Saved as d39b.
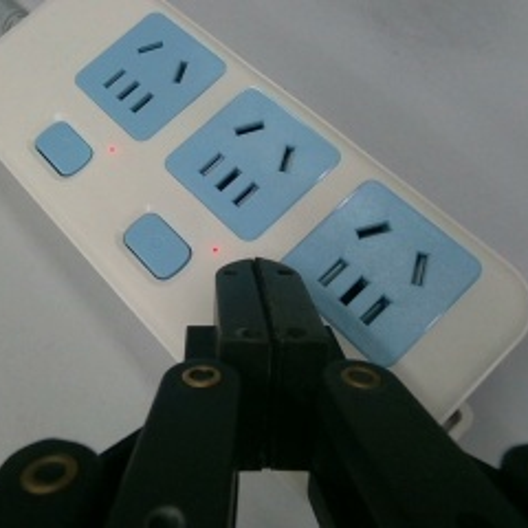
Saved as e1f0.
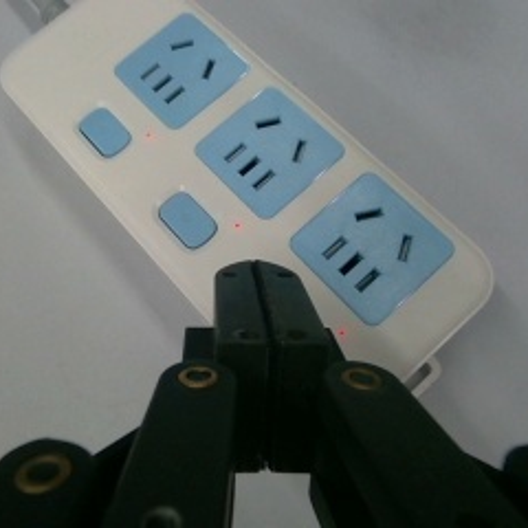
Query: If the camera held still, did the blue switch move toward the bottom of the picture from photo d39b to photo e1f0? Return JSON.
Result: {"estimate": "no"}
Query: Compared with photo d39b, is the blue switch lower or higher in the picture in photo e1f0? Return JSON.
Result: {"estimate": "higher"}
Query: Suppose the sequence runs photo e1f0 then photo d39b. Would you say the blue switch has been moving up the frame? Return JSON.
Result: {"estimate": "no"}
